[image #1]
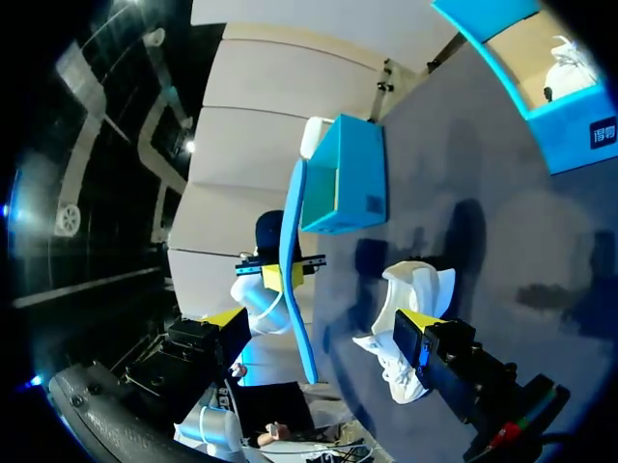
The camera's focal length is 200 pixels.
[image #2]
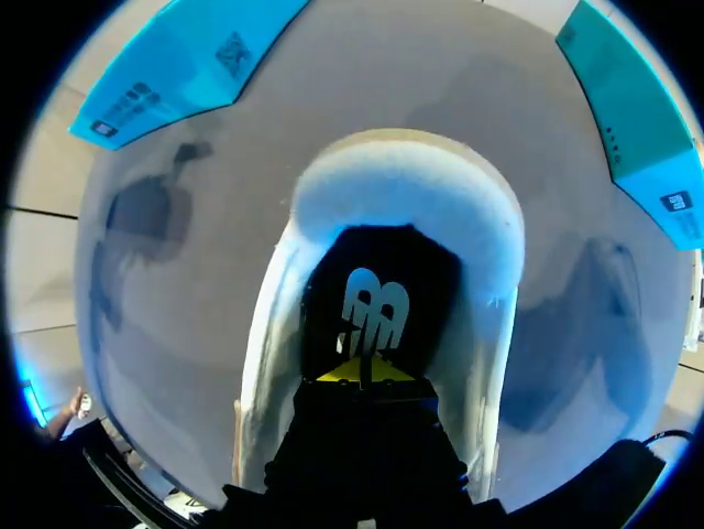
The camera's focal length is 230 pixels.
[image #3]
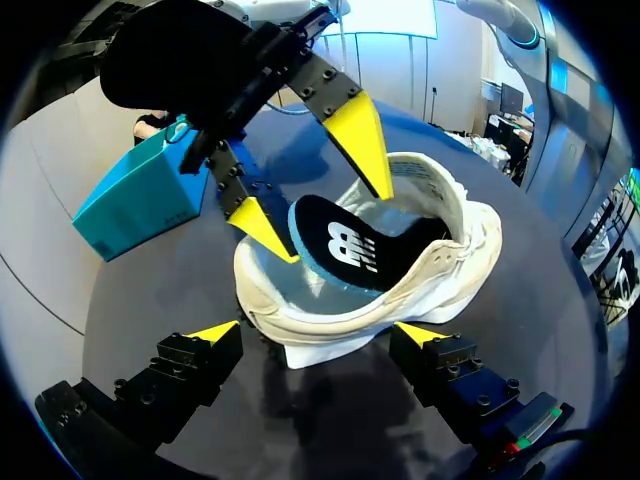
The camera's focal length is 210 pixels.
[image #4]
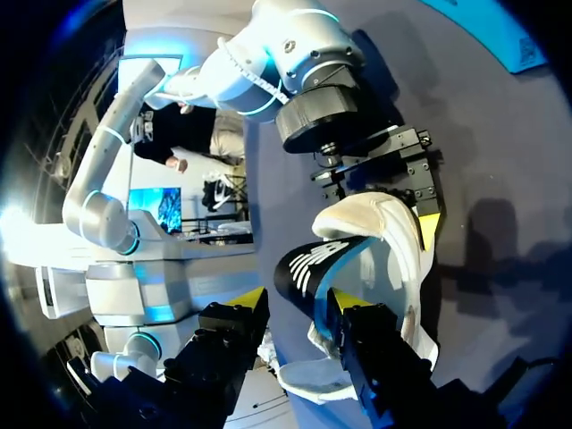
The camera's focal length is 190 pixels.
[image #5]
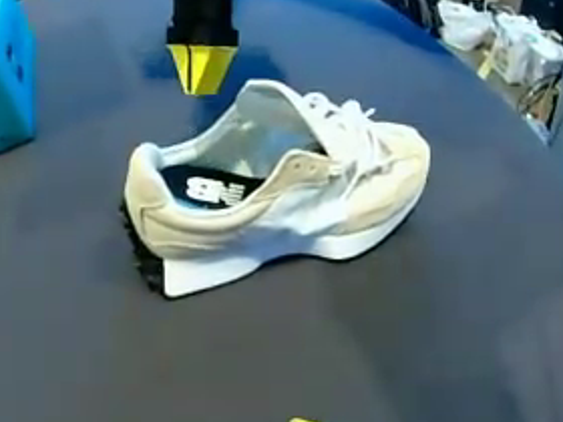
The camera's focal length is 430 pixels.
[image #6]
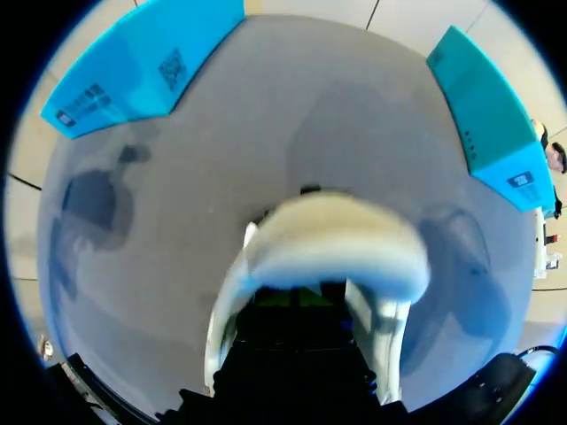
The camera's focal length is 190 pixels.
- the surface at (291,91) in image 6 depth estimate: 17 centimeters
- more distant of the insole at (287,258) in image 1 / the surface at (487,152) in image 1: The surface at (487,152) in image 1
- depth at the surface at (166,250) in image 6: 14 centimeters
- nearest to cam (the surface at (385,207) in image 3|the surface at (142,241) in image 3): The surface at (385,207) in image 3
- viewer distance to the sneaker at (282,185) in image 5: 30 centimeters
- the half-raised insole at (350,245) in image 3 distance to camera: 11 centimeters
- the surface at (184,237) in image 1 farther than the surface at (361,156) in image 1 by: 98 centimeters
